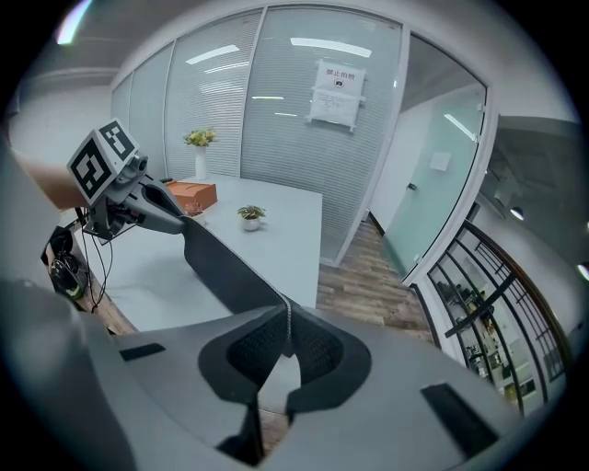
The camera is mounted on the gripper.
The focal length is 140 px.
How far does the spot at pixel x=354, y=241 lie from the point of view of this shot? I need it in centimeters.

190.8 cm.

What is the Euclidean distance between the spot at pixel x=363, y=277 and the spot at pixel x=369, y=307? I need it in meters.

0.364 m.

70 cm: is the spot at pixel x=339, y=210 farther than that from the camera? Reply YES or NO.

YES.

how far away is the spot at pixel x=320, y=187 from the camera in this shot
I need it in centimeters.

105.3 cm.

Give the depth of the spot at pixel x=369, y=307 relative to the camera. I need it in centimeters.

105.5 cm.

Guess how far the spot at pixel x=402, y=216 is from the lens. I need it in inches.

64.1 in.

